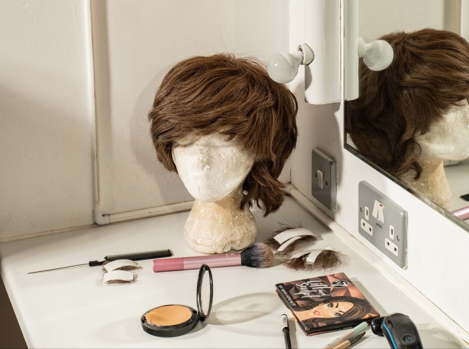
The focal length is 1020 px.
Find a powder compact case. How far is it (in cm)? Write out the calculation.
Position in the image: (180, 313)
Edges: (150, 333), (212, 286)
Apparent size = √((212 − 150)² + (333 − 286)²) = 78 px
True size ≈ 10.9 cm
Depth = focal length × true size / apparent size = 1020 × 10.9 / 78 = 142.5 cm
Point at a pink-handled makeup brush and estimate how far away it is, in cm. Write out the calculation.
Position in the image: (222, 260)
Edges: (153, 266), (272, 254)
Apparent size = √((272 − 153)² + (266 − 254)²) = 120 px
True size ≈ 18.3 cm
Depth = focal length × true size / apparent size = 1020 × 18.3 / 120 = 155.6 cm
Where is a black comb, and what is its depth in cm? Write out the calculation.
Position in the image: (119, 256)
Edges: (28, 272), (170, 251)
Apparent size = √((170 − 28)² + (272 − 251)²) = 144 px
True size ≈ 22.5 cm
Depth = focal length × true size / apparent size = 1020 × 22.5 / 144 = 159.4 cm
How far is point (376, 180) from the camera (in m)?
1.56
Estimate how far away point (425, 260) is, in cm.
146.7
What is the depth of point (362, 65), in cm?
156.4
